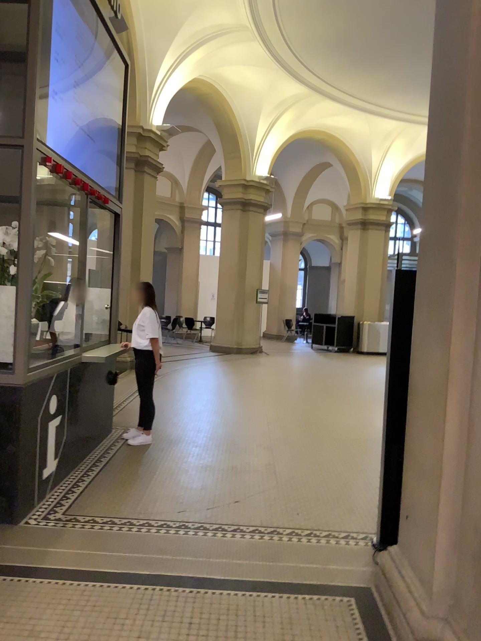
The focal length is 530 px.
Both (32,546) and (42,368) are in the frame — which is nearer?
(32,546)

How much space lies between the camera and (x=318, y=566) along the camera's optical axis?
3168mm

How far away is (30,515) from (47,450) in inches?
20.4

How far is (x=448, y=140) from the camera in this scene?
2.36 metres

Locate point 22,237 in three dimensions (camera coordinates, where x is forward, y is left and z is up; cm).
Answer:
(347, 143, 53)

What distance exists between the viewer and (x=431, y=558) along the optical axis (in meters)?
2.45

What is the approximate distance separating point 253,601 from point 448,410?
1.42 meters

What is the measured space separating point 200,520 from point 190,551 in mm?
435

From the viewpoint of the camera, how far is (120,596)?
2.74 meters

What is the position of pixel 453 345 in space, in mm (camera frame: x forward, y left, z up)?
(2309, -918, -117)

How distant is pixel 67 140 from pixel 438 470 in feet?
11.3

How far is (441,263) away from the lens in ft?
7.76

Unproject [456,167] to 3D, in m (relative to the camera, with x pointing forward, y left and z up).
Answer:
(2.32, -0.93, 0.66)

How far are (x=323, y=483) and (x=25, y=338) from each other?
2.67m

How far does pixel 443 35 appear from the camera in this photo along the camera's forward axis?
2.62 m

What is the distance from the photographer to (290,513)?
12.8 feet

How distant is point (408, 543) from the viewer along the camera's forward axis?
2.67 metres

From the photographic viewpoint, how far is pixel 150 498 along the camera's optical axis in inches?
159

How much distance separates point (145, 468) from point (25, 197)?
2475 mm
